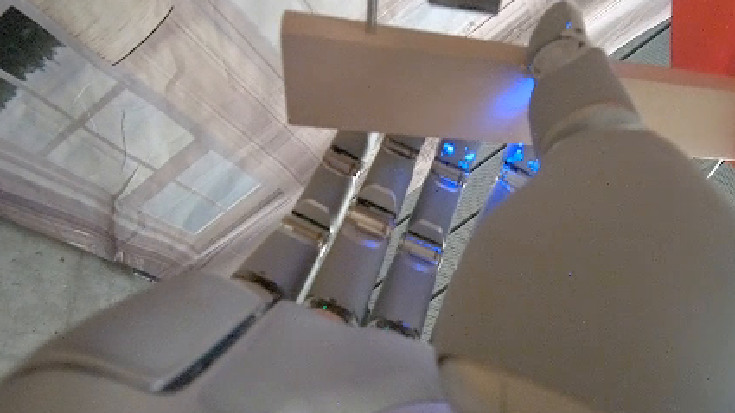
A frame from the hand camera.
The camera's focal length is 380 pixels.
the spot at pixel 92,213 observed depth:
73.7 cm
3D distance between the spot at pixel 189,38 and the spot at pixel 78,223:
37.6 cm
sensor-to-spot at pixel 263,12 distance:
58.4 cm
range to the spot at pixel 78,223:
74.4 cm
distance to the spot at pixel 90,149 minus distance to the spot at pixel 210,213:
-13.7 cm
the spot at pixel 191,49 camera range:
59.6 cm
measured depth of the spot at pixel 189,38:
58.7 cm
